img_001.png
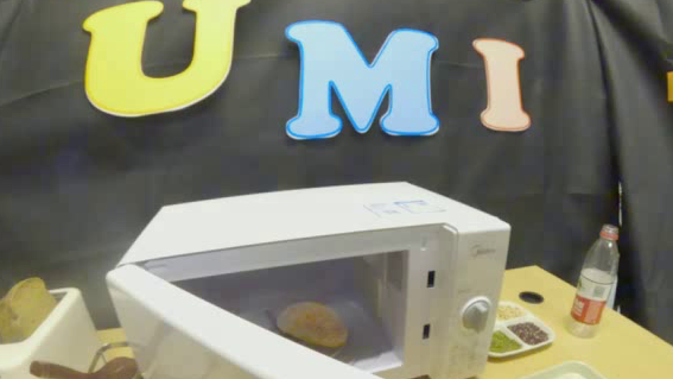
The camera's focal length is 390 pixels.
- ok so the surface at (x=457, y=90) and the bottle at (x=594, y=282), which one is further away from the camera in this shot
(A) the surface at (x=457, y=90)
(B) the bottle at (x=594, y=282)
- (A)
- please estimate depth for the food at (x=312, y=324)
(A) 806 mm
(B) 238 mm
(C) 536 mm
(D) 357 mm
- (C)
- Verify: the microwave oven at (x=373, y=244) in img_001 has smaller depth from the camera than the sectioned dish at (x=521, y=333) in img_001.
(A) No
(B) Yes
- (B)
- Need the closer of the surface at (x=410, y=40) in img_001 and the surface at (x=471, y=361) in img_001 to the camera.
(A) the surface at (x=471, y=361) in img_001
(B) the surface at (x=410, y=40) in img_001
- (A)
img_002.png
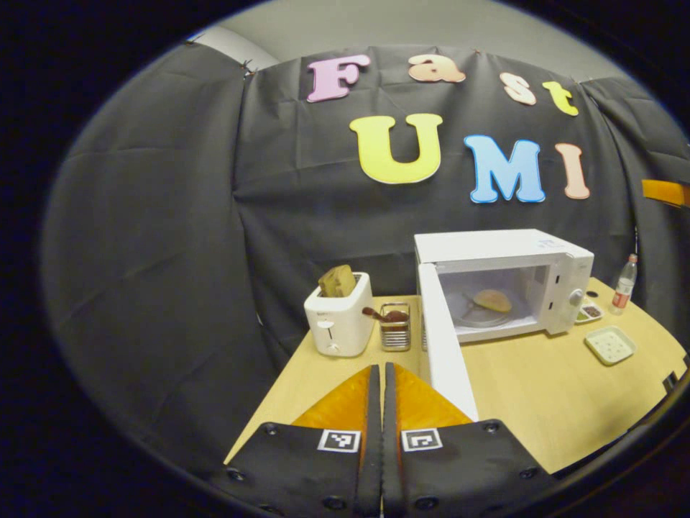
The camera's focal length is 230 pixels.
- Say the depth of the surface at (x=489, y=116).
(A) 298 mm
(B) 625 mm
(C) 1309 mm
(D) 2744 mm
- (B)
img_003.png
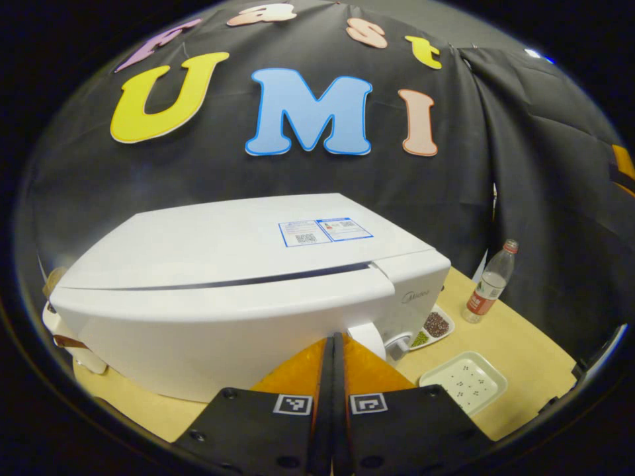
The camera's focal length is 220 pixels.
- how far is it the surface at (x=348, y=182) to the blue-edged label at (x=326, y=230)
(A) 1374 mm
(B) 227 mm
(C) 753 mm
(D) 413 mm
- (D)
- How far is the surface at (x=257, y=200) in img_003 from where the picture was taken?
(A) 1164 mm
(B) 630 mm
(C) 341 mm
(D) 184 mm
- (C)
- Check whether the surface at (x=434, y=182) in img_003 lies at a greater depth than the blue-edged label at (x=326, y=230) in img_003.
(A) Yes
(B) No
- (A)
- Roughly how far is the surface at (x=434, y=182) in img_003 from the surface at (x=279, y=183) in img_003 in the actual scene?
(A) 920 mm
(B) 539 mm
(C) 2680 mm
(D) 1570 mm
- (B)
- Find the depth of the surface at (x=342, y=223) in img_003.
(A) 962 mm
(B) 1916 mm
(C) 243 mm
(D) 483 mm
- (C)
